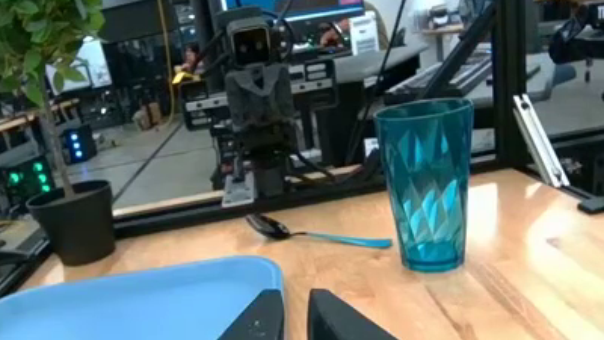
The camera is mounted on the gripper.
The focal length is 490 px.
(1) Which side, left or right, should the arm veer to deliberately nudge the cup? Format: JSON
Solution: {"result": "right"}
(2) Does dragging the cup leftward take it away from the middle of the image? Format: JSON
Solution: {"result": "no"}
